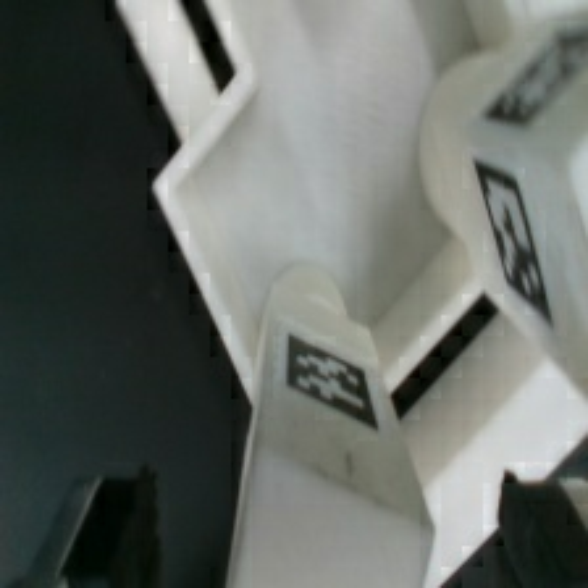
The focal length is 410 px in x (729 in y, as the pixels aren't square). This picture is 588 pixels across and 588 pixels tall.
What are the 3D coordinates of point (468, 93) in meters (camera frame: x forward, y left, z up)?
(0.117, -0.048, 0.031)

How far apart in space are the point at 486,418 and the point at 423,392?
0.03m

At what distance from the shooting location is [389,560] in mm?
69

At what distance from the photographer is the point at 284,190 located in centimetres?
14.8

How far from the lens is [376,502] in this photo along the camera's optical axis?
68 mm

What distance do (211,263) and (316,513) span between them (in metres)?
0.07

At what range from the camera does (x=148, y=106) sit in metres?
0.14

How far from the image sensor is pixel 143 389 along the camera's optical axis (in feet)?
0.52

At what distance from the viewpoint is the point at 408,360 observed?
0.13 meters

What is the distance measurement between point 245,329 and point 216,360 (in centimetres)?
2.6

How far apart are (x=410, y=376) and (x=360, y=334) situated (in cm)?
4.6

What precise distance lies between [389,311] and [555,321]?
73 millimetres

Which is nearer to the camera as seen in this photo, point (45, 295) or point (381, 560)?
point (381, 560)

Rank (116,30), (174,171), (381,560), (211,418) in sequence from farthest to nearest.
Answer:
1. (211,418)
2. (116,30)
3. (174,171)
4. (381,560)

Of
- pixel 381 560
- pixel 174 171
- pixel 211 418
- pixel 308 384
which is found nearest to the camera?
pixel 381 560

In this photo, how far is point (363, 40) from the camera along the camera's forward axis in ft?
0.47

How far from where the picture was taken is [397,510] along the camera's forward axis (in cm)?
6.9

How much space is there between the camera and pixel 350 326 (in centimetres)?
12.6

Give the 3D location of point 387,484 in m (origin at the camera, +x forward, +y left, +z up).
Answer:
(0.073, -0.016, -0.019)

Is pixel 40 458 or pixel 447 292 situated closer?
pixel 447 292

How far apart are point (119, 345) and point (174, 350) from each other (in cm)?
2.0

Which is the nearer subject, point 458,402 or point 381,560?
point 381,560

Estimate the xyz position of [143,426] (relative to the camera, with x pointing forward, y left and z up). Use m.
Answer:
(0.161, 0.060, -0.030)
